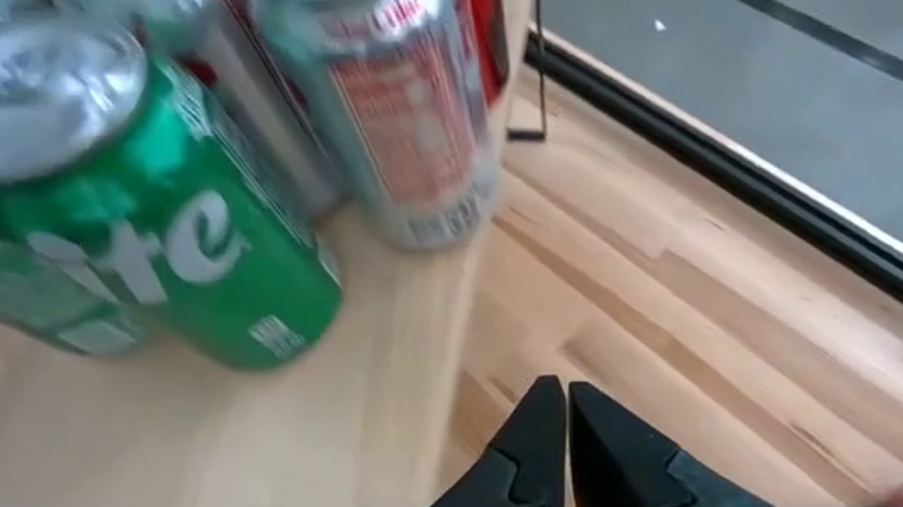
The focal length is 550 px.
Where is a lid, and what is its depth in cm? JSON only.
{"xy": [60, 70], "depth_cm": 12.7}
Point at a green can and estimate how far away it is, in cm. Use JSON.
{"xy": [128, 185], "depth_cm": 13.1}
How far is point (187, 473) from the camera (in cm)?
20.9
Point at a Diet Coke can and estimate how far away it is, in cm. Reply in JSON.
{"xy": [375, 56], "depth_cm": 15.1}
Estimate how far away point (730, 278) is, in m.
0.393
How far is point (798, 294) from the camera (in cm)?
38.5
